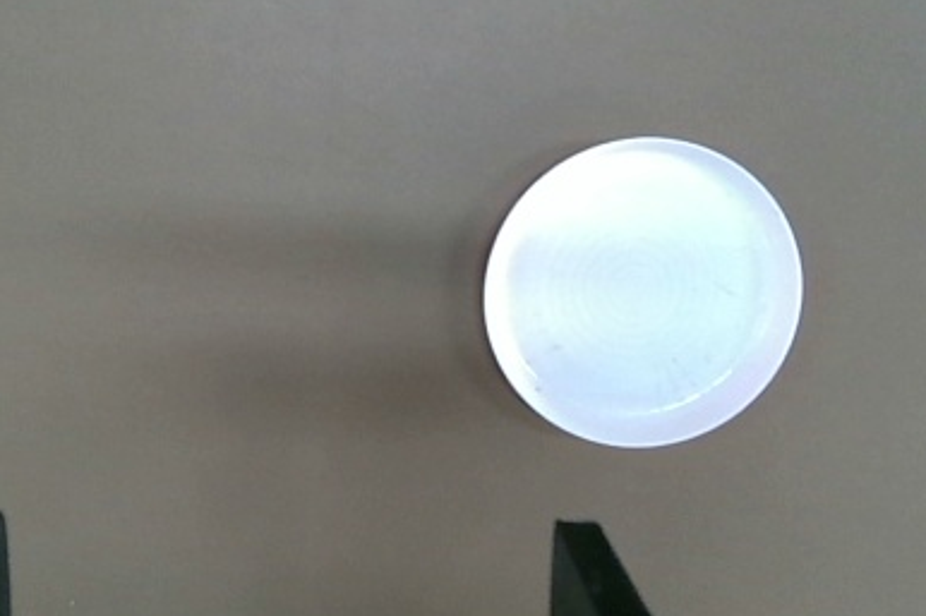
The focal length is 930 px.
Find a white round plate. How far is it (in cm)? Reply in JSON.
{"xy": [644, 291], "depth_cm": 55.3}
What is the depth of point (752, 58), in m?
0.539
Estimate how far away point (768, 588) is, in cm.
58.0
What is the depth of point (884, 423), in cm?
56.5
